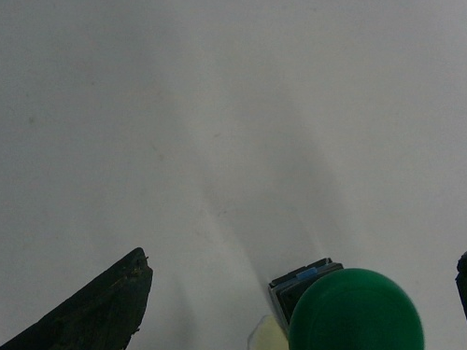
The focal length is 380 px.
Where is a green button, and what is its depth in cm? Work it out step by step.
Location: (356, 332)
Endpoints: (289, 331), (422, 331)
Size in the image = 422 - 289 = 133 px
True size ~ 3.6 cm
Depth = focal length * true size / size in the image = 380 * 3.6 / 133 = 10.3 cm
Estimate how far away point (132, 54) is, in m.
0.20
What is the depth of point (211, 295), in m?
0.17
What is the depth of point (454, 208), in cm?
18.9
